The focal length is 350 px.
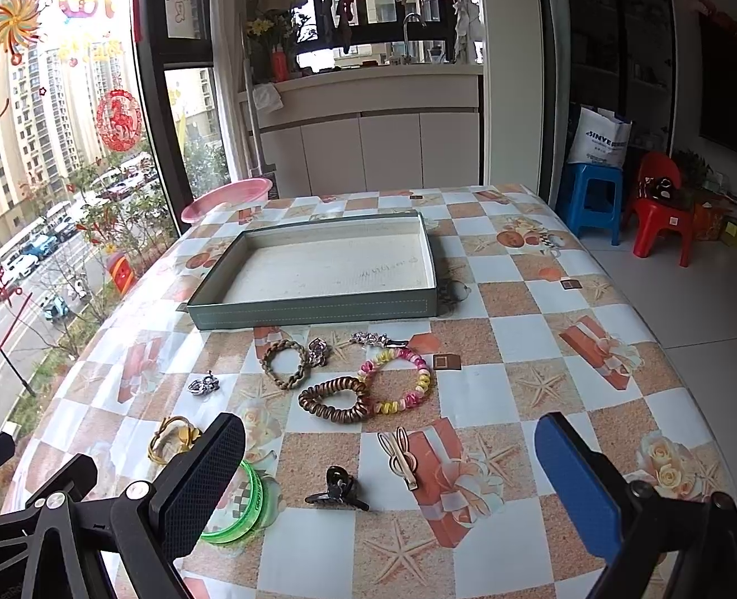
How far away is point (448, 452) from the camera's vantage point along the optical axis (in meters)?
0.23

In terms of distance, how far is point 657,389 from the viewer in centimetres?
22.8

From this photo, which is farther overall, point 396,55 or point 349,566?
point 396,55

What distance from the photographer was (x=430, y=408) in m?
0.27

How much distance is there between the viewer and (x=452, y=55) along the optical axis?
64.49 inches

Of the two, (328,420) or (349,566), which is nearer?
(349,566)

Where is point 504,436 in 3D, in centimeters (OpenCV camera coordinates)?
(10.5, 10.5, 23.6)

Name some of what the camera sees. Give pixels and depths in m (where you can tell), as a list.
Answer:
- pink-yellow bead bracelet (403, 378)
- braided bracelet (285, 364)
- shallow grey-green tray (314, 311): 0.366 m
- brown coil hair tie (335, 399)
- beige bow clip (400, 453): 0.236 m

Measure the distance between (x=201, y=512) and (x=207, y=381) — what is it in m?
0.27

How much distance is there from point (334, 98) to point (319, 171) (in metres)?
0.39

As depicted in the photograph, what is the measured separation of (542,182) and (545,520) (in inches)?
65.28

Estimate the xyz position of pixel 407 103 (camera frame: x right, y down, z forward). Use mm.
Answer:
(172, -929, 1427)

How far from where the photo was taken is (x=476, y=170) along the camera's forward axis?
160.7cm

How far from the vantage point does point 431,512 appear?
19.7cm

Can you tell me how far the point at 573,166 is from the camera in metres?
1.44

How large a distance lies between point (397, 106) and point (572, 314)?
1450 mm

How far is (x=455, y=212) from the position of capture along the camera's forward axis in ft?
1.93

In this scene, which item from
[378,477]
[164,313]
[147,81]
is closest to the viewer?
[378,477]
